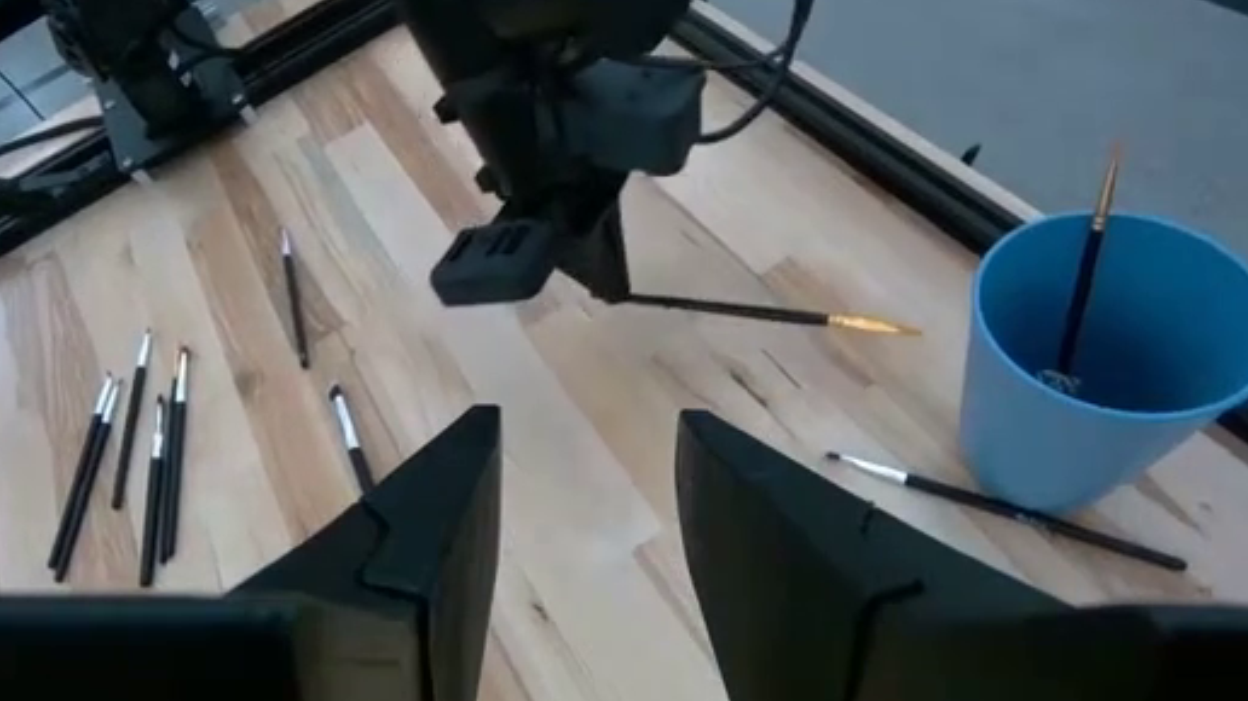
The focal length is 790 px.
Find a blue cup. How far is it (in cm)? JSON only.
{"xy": [1121, 361], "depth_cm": 31.6}
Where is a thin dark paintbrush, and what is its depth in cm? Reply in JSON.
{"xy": [746, 313], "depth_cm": 44.3}
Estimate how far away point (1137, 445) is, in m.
0.26
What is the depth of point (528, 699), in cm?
35.8
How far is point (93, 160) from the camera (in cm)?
69.7
